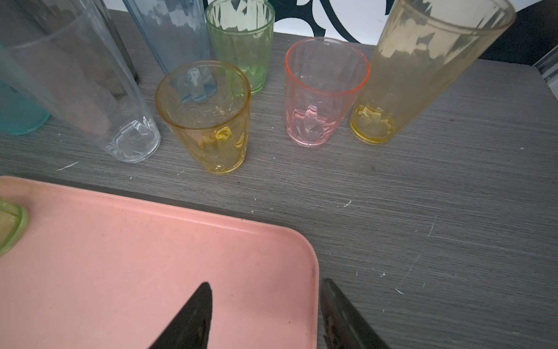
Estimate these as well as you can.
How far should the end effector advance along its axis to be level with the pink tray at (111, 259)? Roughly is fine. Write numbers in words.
seventy-eight millimetres
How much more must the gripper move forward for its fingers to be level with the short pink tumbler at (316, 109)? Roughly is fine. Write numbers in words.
one hundred forty-four millimetres
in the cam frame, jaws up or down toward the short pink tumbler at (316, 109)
up
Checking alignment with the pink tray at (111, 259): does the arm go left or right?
left
